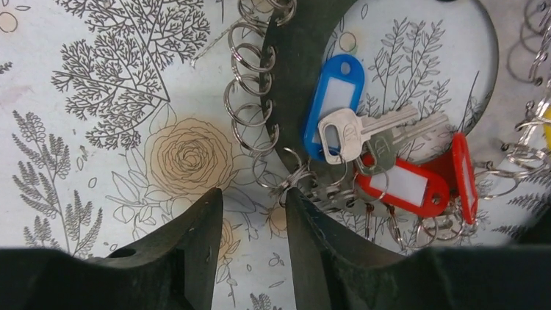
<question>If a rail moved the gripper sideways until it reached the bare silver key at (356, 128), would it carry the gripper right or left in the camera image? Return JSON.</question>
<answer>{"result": "right"}</answer>
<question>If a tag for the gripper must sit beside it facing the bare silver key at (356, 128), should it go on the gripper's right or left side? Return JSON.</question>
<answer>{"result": "right"}</answer>
